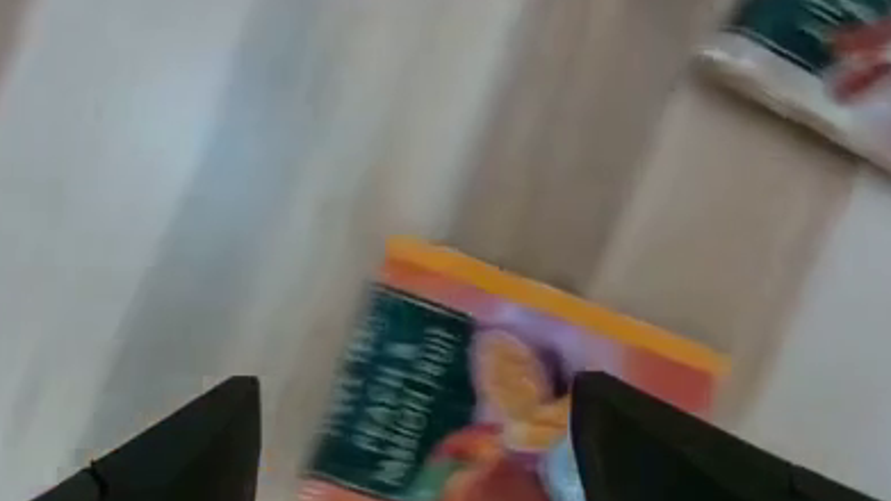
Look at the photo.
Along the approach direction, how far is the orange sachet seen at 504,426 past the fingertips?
Around 4.4 cm
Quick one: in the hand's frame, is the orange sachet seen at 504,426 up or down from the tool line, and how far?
2.9 cm down
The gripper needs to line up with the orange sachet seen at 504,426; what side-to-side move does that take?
2.3 cm right
